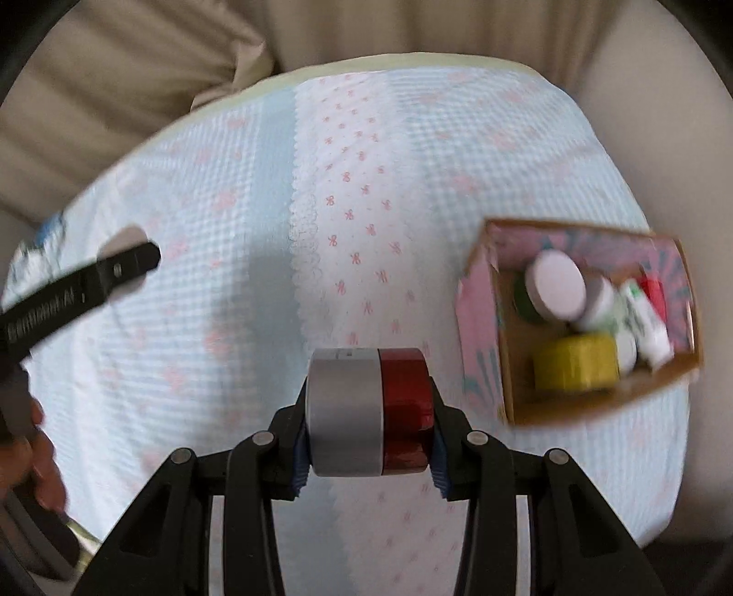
Input: Going by depth from the camera, is the white-lidded jar at pixel 555,287 the nearer one relative to the yellow roll at pixel 575,367?
Output: no
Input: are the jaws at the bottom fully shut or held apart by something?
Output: held apart, gripping a cylinder
Input: Tell me if point 523,178 is nearer to the camera than 13cm.
Output: no
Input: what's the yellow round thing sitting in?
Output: an open box with a pink patterned lining
Input: Give me the direct distance from the grey-and-red cylinder at pixel 370,411 to the yellow roll at pixel 575,367.
Output: 21.0cm
Input: Is the grey-and-red cylinder at pixel 370,411 located more distant from the camera compared to point 523,223?
Output: no
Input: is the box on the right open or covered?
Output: The box is open at the top, with its contents showing.
